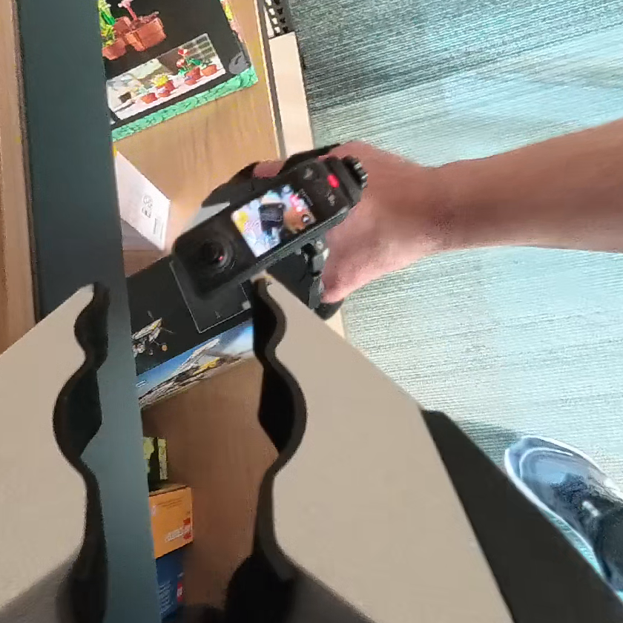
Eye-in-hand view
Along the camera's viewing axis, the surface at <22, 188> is 5.4 in out.
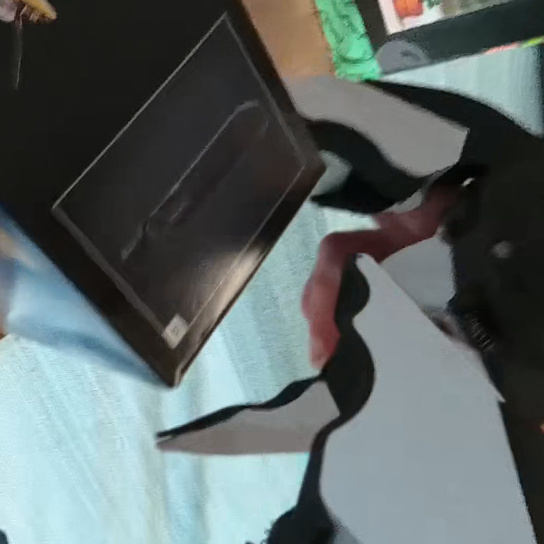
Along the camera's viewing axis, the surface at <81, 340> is 6.2 in out.
